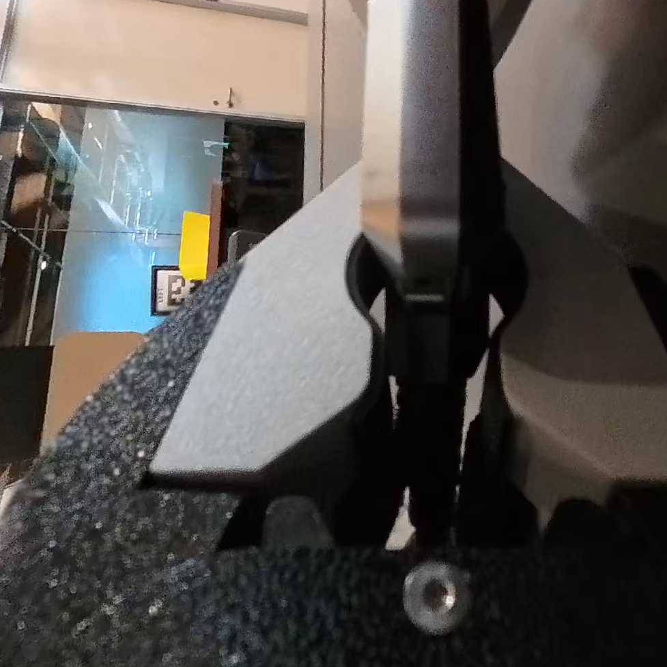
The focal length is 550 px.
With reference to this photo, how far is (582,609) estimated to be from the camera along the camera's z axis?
0.171 ft

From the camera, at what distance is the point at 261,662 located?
0.054 m

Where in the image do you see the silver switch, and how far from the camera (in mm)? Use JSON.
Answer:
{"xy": [414, 119], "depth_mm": 65}

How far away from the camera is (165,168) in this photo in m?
4.098

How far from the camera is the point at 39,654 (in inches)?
2.45

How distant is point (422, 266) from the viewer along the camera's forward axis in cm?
6.8

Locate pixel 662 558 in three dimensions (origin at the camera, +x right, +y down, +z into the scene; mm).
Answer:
(34, 22, 57)

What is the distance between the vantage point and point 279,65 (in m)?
4.262

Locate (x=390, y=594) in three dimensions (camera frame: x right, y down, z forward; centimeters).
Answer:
(0.6, 2.2, 5.6)

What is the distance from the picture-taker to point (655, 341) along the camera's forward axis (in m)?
0.075

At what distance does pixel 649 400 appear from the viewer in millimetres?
69
